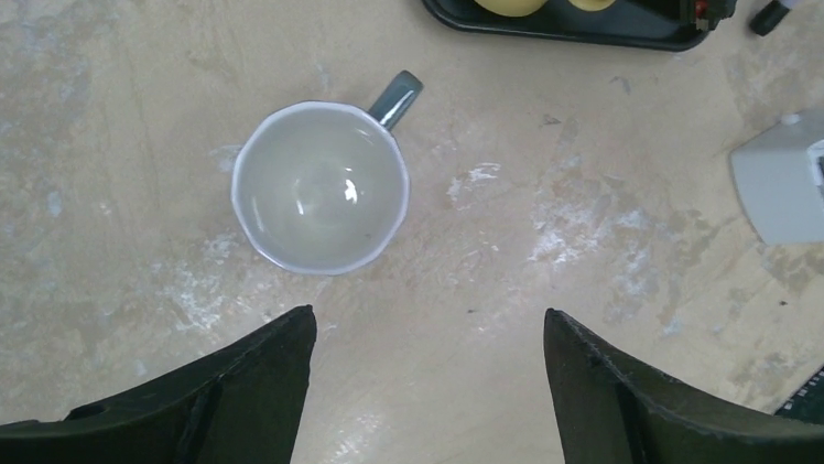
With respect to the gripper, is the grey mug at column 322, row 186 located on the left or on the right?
left
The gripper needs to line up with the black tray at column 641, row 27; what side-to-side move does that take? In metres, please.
right 0.158
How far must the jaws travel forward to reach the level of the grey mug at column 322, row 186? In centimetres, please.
12.3
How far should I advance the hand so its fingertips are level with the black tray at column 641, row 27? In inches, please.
11.6
